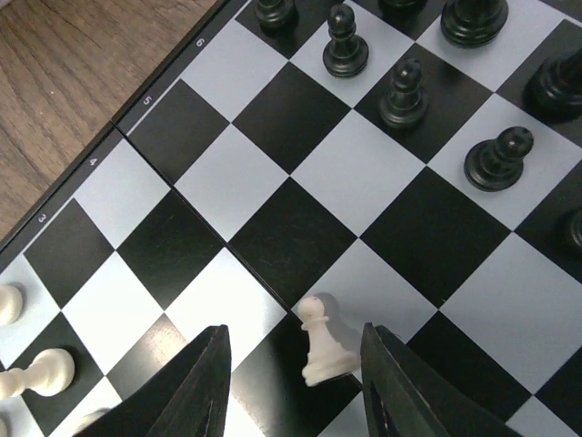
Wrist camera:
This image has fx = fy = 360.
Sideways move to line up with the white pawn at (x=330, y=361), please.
10 millimetres right

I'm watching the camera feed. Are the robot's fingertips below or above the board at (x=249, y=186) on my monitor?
Below

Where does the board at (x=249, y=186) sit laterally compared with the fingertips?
16 millimetres left

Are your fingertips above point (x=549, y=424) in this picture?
Yes

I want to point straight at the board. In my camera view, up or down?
Up

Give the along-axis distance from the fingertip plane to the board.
Roughly 47 millimetres

